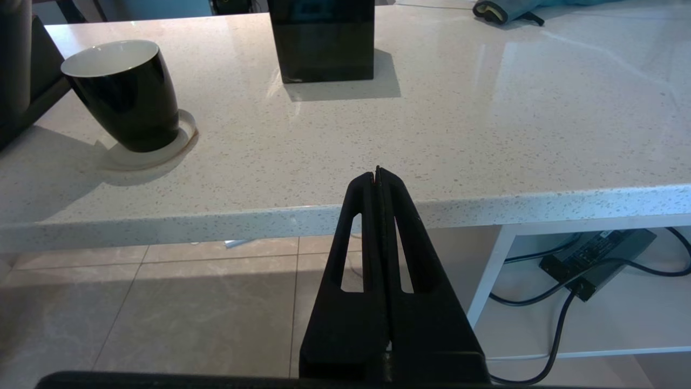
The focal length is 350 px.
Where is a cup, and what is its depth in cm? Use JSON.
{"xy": [126, 98], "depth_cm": 32.7}
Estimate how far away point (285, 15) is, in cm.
42.2
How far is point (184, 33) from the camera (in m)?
0.633
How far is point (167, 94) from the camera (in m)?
0.355
